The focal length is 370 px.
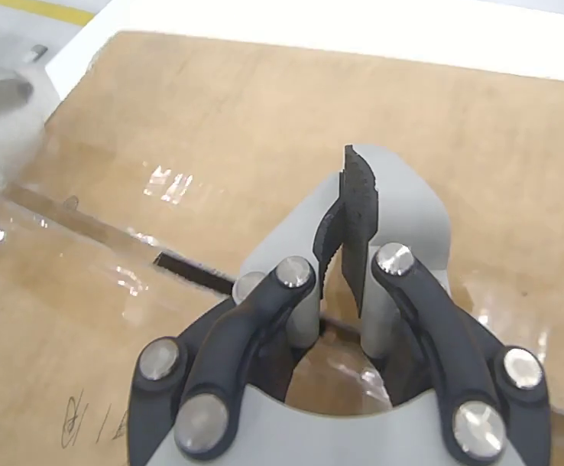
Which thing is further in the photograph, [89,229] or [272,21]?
[272,21]

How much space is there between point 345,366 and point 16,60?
94.55 inches

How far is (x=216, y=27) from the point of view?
473 mm

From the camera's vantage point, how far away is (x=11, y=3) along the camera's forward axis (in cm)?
220.9

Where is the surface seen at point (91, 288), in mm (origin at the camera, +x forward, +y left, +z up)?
(169, 78, -22)

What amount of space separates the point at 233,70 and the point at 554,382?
188 mm

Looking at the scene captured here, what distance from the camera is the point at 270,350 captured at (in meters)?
0.086

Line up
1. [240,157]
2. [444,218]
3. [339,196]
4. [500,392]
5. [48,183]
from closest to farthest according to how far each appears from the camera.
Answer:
[500,392] → [444,218] → [339,196] → [240,157] → [48,183]

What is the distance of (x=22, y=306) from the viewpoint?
0.179m

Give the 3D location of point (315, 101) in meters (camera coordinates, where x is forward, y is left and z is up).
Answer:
(0.162, -0.013, 0.059)

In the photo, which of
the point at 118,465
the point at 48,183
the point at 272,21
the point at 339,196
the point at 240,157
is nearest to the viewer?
the point at 339,196

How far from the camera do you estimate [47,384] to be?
161 millimetres

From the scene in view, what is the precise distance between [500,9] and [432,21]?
0.243 feet

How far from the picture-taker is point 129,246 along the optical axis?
0.557 ft

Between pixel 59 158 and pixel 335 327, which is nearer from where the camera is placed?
pixel 335 327

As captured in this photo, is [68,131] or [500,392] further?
[68,131]

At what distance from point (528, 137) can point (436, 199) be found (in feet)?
0.198

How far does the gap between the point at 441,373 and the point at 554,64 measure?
1.181 ft

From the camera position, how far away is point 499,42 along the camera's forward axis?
313 mm

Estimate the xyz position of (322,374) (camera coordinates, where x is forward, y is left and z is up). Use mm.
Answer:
(123, -12, -45)

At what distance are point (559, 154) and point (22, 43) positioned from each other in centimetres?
252.9

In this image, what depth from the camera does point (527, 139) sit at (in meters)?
0.119

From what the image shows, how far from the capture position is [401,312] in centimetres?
8.2
